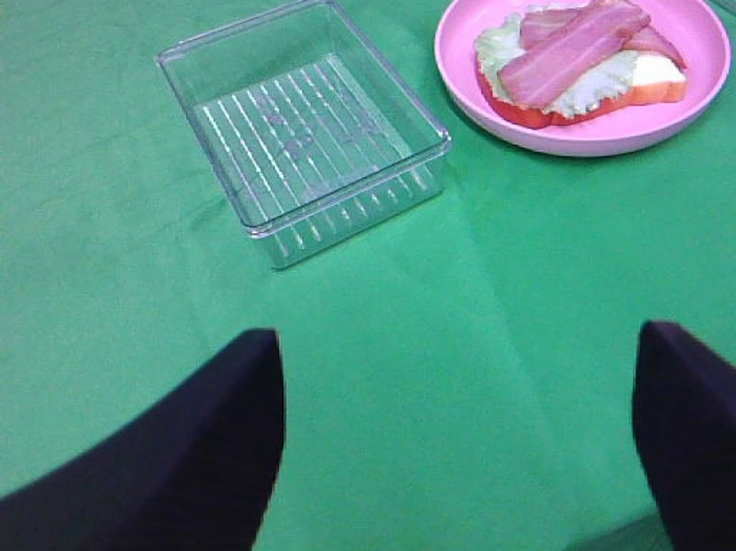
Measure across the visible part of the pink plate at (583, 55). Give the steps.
Physical size ≈ 20.7 cm
Opposite edges: (436, 55), (729, 55)
Apparent size = 729 - 436 = 293 px
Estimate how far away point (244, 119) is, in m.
0.520
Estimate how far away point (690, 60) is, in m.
0.522
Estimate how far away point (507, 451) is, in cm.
35.5
